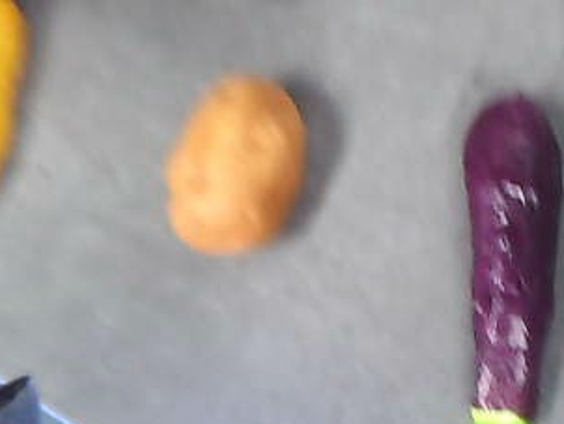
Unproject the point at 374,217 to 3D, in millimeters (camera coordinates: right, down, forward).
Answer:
(47, 3, 422)

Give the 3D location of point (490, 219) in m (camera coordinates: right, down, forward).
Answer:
(0.091, 0.003, 0.362)

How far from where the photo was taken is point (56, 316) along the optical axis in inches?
18.98

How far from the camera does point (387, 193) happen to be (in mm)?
423

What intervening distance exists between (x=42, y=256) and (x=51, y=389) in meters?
0.08

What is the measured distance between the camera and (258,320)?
43.4cm

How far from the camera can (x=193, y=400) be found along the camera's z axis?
43.8 cm

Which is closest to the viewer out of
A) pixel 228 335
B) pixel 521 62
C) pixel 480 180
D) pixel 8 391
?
pixel 8 391

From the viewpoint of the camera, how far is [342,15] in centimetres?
45.7

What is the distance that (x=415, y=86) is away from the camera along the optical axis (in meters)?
0.43

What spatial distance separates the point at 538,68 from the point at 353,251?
12.8cm

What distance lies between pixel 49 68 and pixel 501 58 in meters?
0.27

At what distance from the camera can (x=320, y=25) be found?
0.46 m

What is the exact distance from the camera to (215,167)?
40.0cm

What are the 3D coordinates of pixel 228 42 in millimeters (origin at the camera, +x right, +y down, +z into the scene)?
(-30, -96, 482)

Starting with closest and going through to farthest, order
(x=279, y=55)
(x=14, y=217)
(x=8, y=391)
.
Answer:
(x=8, y=391), (x=279, y=55), (x=14, y=217)

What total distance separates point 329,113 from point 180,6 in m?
0.12

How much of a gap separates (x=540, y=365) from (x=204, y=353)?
17.2 centimetres

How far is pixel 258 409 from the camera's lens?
423 millimetres

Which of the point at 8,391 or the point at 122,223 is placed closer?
the point at 8,391

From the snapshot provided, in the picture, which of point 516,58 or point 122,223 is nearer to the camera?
point 516,58

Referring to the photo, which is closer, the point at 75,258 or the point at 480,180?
the point at 480,180

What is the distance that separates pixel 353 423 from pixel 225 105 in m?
0.17
